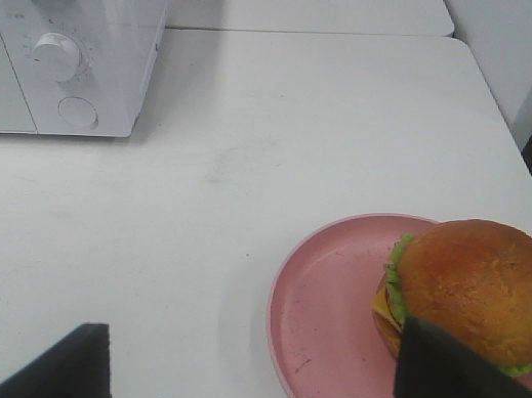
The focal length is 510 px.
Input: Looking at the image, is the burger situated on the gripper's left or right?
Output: Right
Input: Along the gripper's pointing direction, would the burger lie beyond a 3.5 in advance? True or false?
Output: True
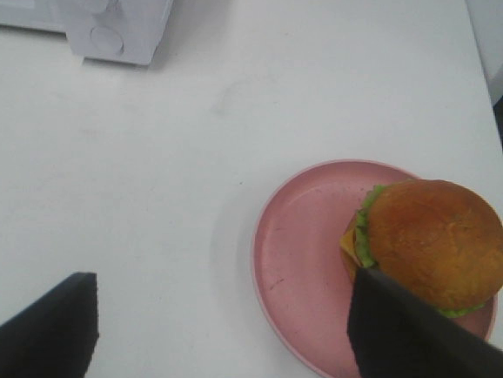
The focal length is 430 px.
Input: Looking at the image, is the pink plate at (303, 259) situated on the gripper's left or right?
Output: Right
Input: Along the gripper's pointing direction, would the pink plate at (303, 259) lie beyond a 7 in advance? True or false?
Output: True
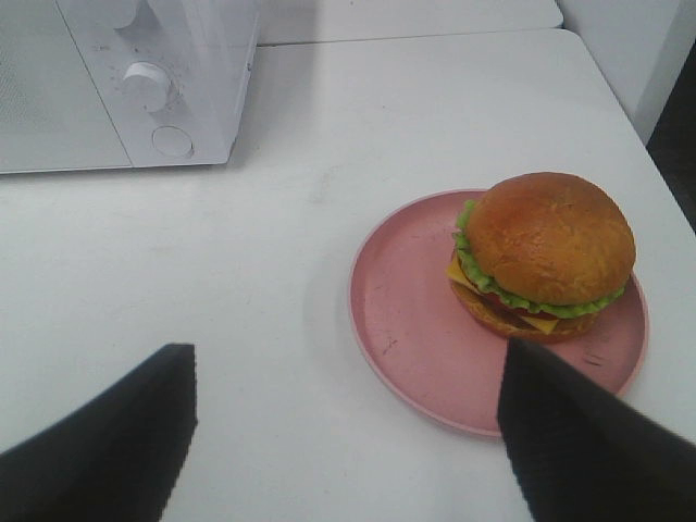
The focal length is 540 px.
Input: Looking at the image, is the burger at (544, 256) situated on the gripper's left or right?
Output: Right
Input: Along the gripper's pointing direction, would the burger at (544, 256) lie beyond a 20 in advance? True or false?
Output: False
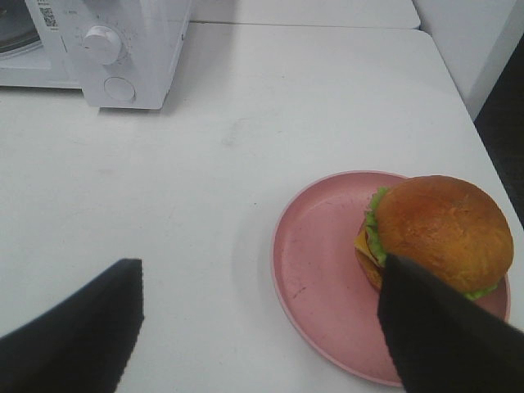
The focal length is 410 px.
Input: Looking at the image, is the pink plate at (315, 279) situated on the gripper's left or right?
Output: Right
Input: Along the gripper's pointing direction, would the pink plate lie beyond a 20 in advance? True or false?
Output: False
